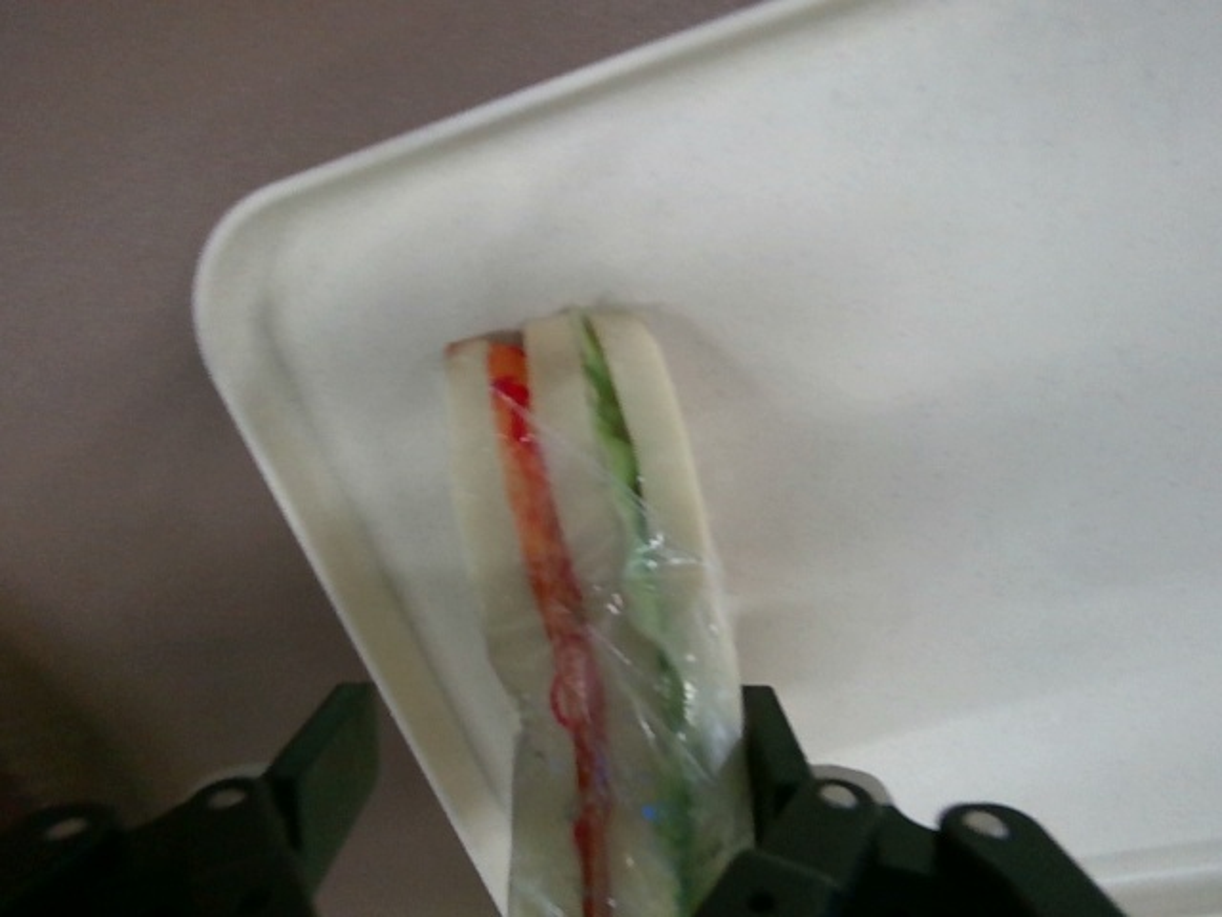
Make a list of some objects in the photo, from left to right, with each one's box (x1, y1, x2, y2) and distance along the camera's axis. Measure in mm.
- white tray: [195, 0, 1222, 915]; 164 mm
- wrapped sandwich: [447, 309, 750, 917]; 148 mm

